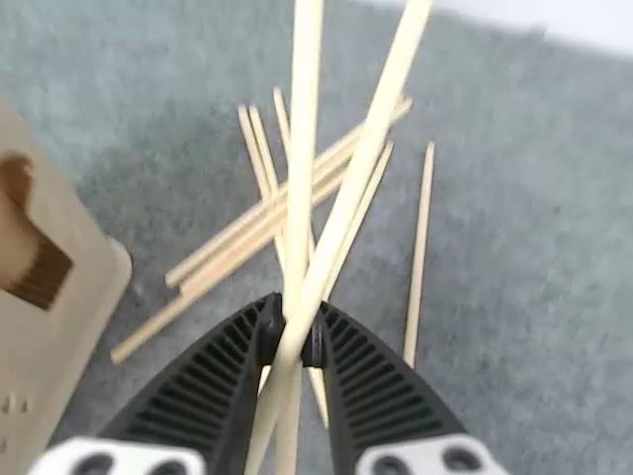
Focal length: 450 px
**I want the one farther from the camera, the spot at pixel (307, 433) or the spot at pixel (223, 116).**
It would be the spot at pixel (223, 116).

**how far is the spot at pixel (307, 433) from the spot at pixel (296, 334) in real life**
Close to 5.3 inches.

**Which lies at the greater depth: the spot at pixel (65, 113) or the spot at pixel (296, 334)?**
The spot at pixel (65, 113) is farther.

**Is it the spot at pixel (141, 65) or the spot at pixel (119, 292) that's closer to the camera?**
Closer: the spot at pixel (119, 292)

**Compute the norm of the vector from the spot at pixel (119, 292) to the spot at pixel (223, 116).**
About 5.4 inches.

